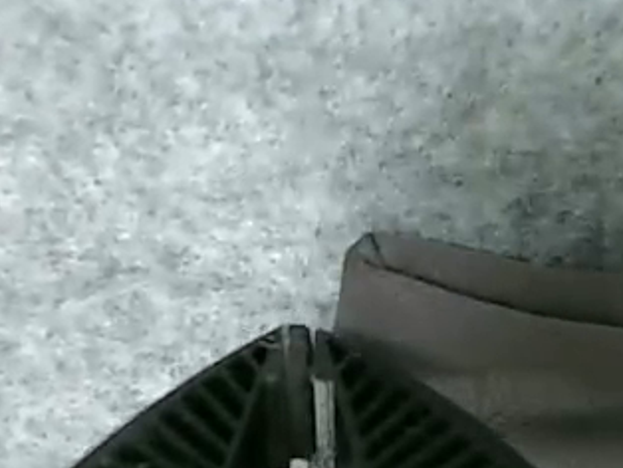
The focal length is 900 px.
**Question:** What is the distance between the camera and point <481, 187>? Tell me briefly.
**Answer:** Looks like 124mm.

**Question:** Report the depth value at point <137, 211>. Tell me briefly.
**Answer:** Around 129mm.

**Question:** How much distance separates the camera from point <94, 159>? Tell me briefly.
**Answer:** About 125mm from the camera.

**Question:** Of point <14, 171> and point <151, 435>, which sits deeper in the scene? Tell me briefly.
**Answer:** Point <14, 171>, I'd say.

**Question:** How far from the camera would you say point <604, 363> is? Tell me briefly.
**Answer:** It's roughly 131mm from the lens.

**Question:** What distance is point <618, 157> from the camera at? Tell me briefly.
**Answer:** 121mm.

